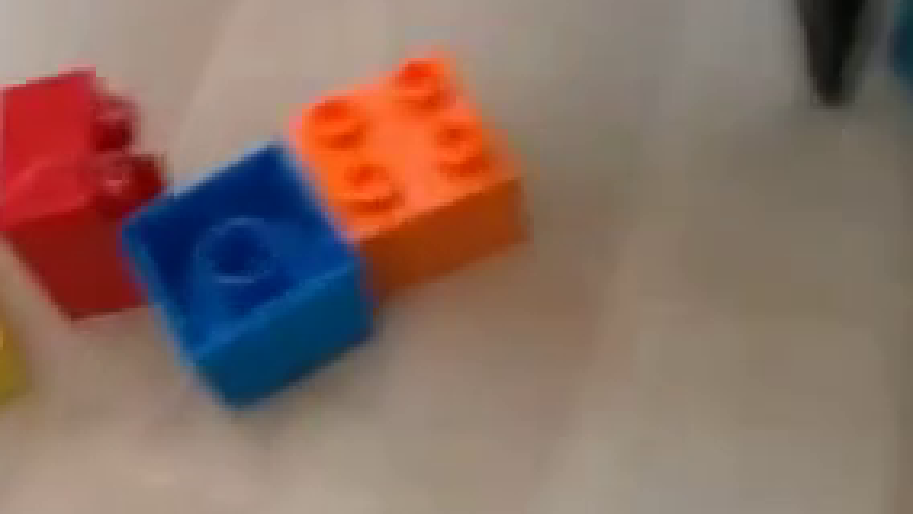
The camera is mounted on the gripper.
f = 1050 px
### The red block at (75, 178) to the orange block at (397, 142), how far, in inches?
2.2 in.

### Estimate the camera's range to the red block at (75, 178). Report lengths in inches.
7.0 in.

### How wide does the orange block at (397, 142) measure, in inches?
1.2 in.

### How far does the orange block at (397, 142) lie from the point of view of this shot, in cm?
18.1 cm.

